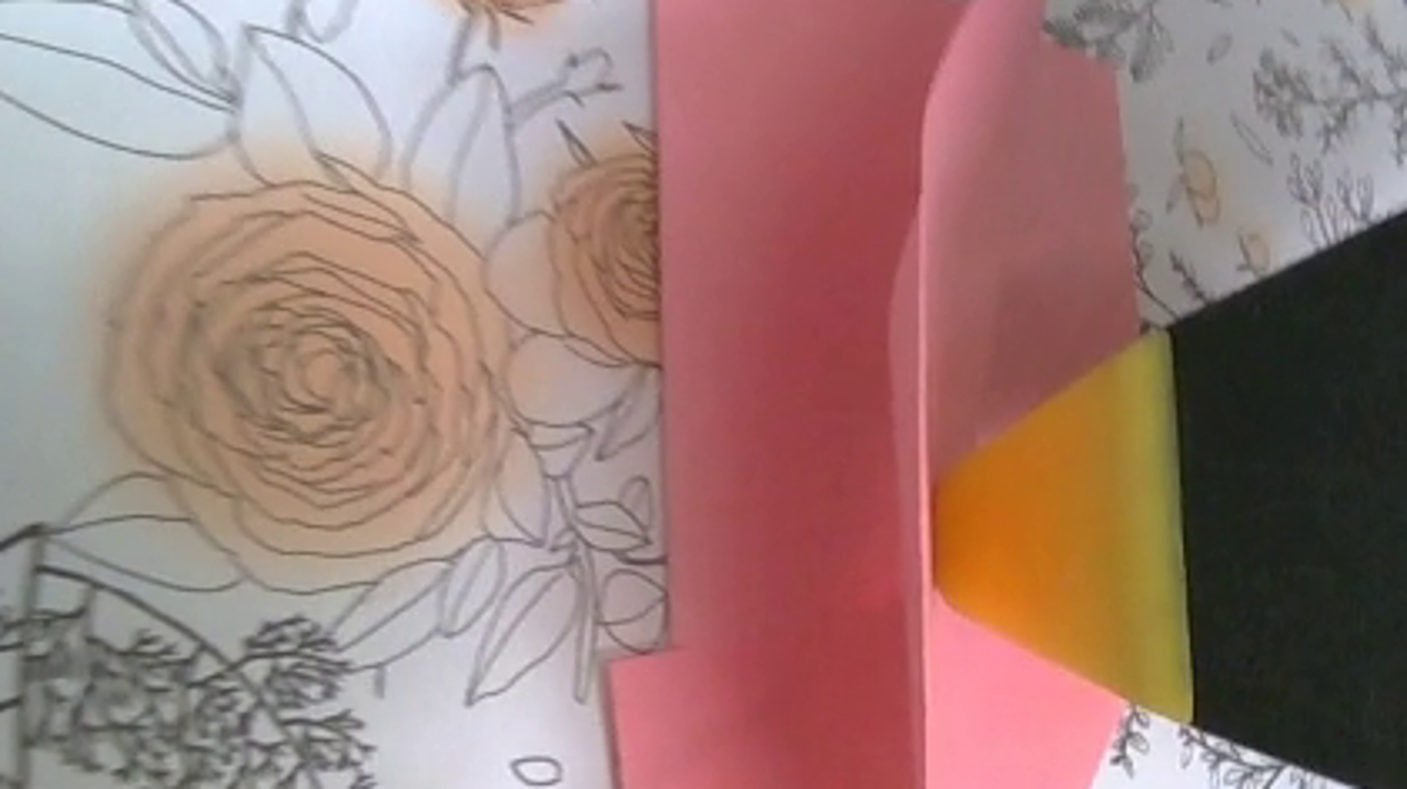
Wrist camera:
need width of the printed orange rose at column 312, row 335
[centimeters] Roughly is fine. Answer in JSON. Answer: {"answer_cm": 4}
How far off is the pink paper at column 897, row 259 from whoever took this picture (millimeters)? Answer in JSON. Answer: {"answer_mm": 184}
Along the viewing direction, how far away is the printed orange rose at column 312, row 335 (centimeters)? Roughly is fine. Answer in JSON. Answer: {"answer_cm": 13}
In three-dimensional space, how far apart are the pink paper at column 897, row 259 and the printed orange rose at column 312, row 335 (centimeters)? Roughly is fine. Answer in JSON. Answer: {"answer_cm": 8}
